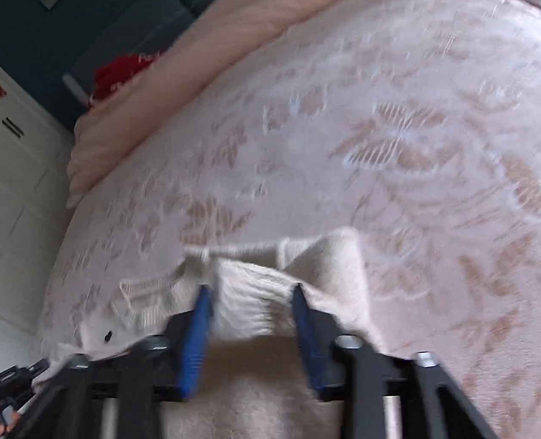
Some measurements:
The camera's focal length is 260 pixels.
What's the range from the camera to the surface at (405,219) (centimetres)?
20.9 cm.
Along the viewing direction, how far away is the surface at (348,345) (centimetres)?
7.5 cm.
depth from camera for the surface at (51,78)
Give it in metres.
1.340 m.
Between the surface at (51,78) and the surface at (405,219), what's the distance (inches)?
95.6 in.
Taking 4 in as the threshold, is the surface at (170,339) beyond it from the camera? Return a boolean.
False
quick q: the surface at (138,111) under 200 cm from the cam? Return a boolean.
True
